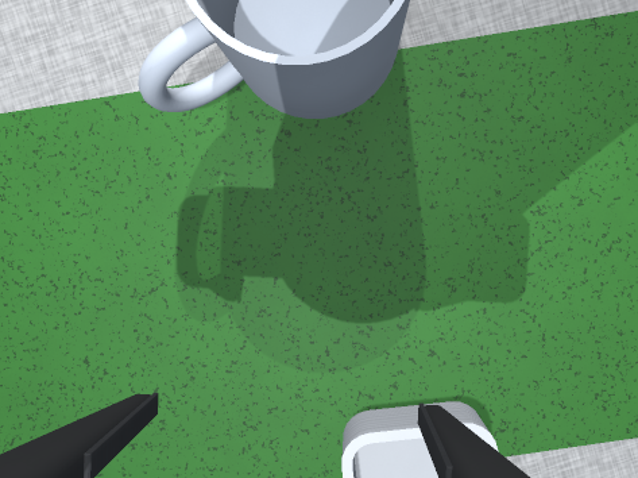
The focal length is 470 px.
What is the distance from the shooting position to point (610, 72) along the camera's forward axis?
0.742 feet

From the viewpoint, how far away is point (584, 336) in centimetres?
23.0

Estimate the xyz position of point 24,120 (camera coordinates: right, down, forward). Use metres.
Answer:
(-0.146, -0.059, 0.249)

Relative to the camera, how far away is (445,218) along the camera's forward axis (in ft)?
0.77

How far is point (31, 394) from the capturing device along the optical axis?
0.25 meters

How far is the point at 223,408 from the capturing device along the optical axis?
245 mm

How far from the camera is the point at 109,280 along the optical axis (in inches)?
9.75

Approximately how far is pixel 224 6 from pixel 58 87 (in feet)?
0.32

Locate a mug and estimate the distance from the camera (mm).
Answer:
[287, 15], 233 mm

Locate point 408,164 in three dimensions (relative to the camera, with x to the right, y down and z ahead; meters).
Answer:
(0.045, -0.037, 0.235)

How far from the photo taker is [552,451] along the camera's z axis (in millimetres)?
233

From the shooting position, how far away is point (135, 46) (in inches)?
9.60
